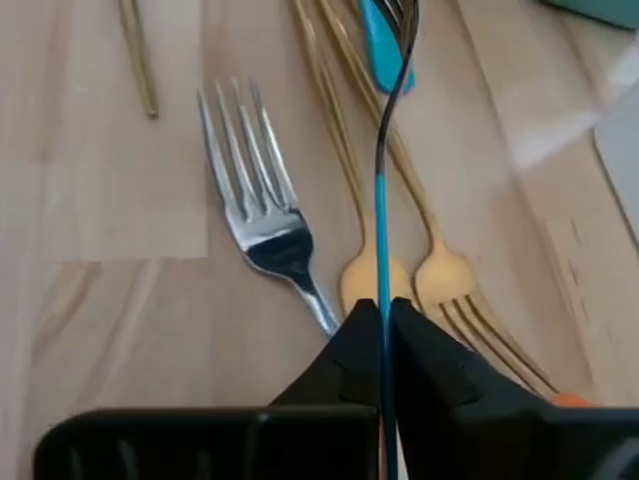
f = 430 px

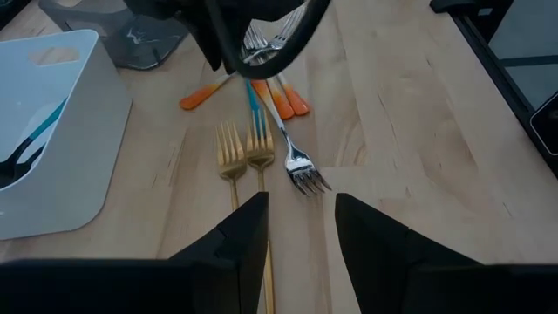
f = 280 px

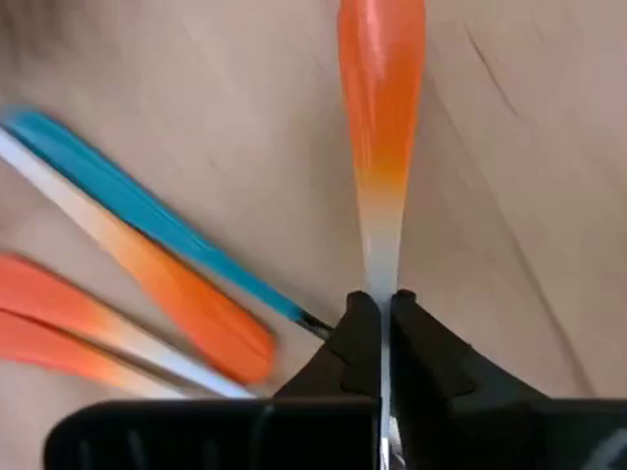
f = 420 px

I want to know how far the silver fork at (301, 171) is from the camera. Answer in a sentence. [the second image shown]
From the lens, the silver fork at (301, 171) is about 261 mm away.
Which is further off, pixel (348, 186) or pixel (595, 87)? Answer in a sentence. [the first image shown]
Comparing pixel (348, 186) with pixel (595, 87), the object at greater depth is pixel (595, 87).
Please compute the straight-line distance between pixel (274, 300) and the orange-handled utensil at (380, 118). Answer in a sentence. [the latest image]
The 3D distance between pixel (274, 300) and the orange-handled utensil at (380, 118) comes to 60 mm.
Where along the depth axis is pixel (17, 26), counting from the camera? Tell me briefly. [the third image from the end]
The depth of pixel (17, 26) is 161 mm.
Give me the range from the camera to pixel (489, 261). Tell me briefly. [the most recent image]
By my estimate, pixel (489, 261) is 118 mm from the camera.
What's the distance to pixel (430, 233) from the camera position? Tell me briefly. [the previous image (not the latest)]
The distance from the camera to pixel (430, 233) is 220 mm.
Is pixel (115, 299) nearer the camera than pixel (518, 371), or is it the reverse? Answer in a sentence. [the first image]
Looking at pixel (115, 299) and pixel (518, 371), the camera sits closer to pixel (115, 299).
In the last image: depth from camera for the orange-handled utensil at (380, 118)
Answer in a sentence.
Along the camera's viewing axis, the orange-handled utensil at (380, 118) is 109 mm out.
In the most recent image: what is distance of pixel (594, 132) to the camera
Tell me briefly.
Pixel (594, 132) sits 108 mm from the camera.
